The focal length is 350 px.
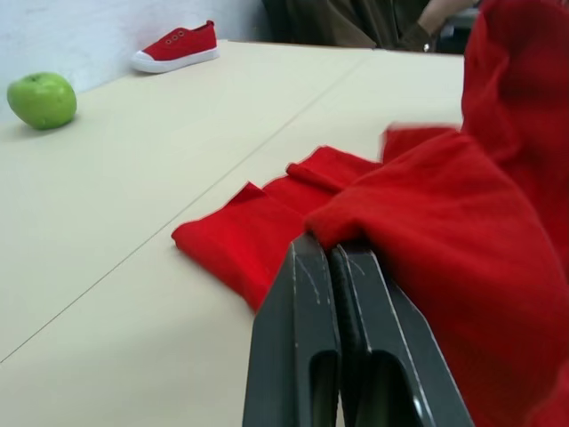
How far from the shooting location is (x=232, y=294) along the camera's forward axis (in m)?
0.225

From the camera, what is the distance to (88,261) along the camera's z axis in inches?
10.52

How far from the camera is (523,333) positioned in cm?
7.1

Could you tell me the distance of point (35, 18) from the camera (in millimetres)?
486

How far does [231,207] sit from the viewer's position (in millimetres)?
295

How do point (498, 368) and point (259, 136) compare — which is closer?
point (498, 368)

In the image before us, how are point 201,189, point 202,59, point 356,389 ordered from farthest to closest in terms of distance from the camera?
point 202,59
point 201,189
point 356,389

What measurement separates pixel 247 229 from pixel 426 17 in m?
0.844

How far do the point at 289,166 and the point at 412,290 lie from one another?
0.258 m

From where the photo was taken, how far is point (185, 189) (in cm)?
33.2

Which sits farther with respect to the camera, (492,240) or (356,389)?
(492,240)

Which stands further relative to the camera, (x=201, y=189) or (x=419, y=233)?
(x=201, y=189)

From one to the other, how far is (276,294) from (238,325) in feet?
0.486

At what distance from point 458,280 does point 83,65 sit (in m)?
0.651

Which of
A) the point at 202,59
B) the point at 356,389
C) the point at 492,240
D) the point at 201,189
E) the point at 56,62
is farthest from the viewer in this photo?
the point at 202,59

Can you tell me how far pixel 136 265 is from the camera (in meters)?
0.257

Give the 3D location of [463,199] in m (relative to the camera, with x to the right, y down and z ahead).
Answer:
(0.051, -0.004, 0.099)

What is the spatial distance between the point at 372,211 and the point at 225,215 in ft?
0.707

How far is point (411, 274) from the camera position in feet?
0.243

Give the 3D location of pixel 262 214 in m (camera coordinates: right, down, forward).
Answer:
(-0.017, 0.002, 0.276)

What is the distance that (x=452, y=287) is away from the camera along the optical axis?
0.073 m

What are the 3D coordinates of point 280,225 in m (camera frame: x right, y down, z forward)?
(-0.003, 0.010, 0.261)

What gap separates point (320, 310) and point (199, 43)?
0.746 meters
